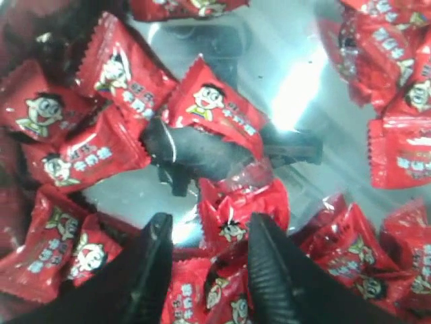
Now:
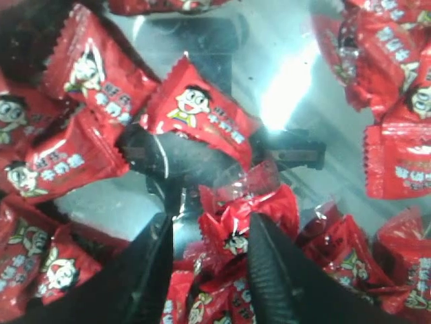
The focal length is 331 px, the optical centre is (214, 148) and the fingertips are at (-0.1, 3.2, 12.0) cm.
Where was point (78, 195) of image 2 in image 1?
[105, 186]
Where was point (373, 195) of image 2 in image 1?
[377, 185]
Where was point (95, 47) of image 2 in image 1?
[122, 50]
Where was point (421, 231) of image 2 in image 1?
[425, 221]
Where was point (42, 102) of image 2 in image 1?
[76, 100]
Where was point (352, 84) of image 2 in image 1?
[354, 81]
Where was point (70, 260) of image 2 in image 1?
[98, 245]
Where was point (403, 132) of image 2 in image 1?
[402, 125]
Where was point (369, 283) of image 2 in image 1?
[375, 268]
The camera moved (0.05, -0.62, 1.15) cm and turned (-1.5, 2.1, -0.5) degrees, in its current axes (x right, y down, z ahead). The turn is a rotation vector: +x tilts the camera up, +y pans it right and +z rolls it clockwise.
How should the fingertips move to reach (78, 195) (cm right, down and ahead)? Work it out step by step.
Same point in image 1: (105, 186)
Lens distortion: small
Corrected for the turn = (105, 186) rotated by (1.5, -2.1, 0.5) degrees = (91, 177)
Parallax in y = 177 - 195 = -18 px
Pixels from centre = 177 - 148 = 29 px
Depth = (focal length * move down - pixels from centre * move ahead) / parallax = (331 * (-0.62) - 29 * 1.15) / (-18) = (-205.22 - 33.35) / (-18) = -238.57 / (-18) = 13.3 cm
Right of the camera = (x - centre x) * depth / focal length = (78 - 214) * 13.3 / 331 = -5.5 cm
Down from the camera = (y - centre y) * depth / focal length = (195 - 148) * 13.3 / 331 = 1.9 cm
Offset = (right, down, depth) - fingertips = (-5.5, 1.9, 13.3) - (-0.1, 3.2, 12.0) = (-5.4, -1.3, 1.3) cm
Between the fingers? no
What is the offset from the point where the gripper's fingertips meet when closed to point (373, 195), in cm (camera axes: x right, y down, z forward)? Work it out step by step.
Same point in image 1: (377, 185)
Lens distortion: small
Corrected for the turn = (377, 185) rotated by (1.5, -2.1, 0.5) degrees = (362, 177)
Parallax in y = 177 - 195 = -18 px
Pixels from centre = 177 - 148 = 29 px
Depth = (focal length * move down - pixels from centre * move ahead) / parallax = (331 * (-0.62) - 29 * 1.15) / (-18) = (-205.22 - 33.35) / (-18) = -238.57 / (-18) = 13.3 cm
Right of the camera = (x - centre x) * depth / focal length = (373 - 214) * 13.3 / 331 = 6.4 cm
Down from the camera = (y - centre y) * depth / focal length = (195 - 148) * 13.3 / 331 = 1.9 cm
Offset = (right, down, depth) - fingertips = (6.4, 1.9, 13.3) - (-0.1, 3.2, 12.0) = (6.5, -1.3, 1.3) cm
Between the fingers? no
